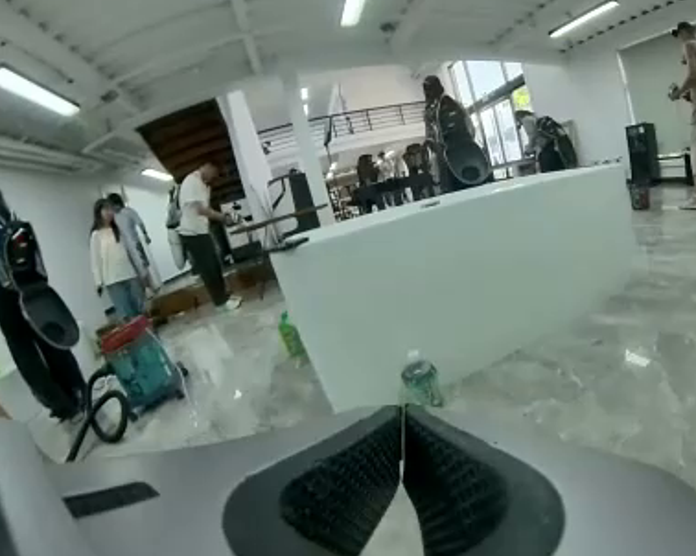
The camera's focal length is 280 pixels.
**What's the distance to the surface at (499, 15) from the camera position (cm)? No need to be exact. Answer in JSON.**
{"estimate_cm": 247}

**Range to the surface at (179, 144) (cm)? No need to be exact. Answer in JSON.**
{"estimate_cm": 404}

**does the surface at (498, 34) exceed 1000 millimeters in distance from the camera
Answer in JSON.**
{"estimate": true}

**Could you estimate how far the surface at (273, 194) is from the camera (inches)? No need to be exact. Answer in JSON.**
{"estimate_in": 164}

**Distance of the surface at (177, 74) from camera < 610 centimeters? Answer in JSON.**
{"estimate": true}

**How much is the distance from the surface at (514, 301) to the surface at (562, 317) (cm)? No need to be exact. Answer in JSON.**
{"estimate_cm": 28}

